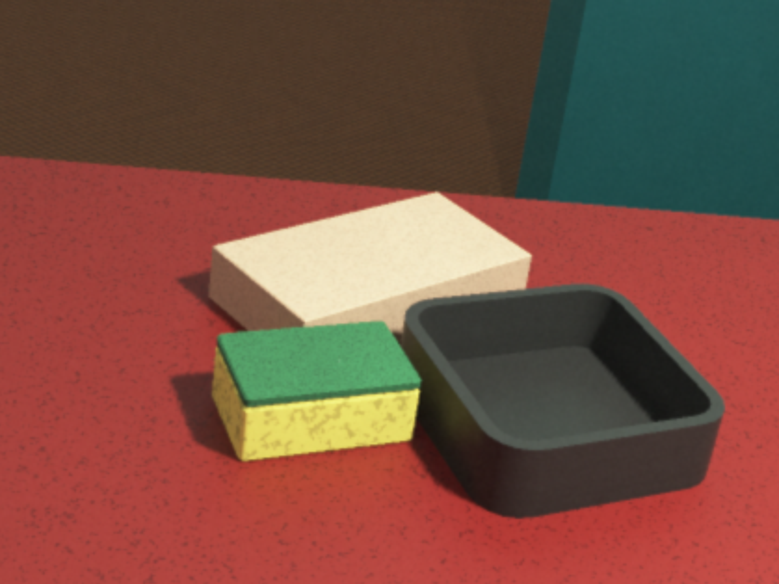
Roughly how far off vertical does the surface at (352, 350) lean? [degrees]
~90 degrees
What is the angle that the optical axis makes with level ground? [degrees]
~30 degrees
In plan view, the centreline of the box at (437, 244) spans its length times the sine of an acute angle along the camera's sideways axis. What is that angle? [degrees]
~48 degrees
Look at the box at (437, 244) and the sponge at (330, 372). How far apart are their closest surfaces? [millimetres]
~11 mm
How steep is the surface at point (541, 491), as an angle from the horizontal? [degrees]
~90 degrees
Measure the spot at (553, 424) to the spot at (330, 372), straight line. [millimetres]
~128 mm
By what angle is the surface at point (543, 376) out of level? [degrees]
~0 degrees
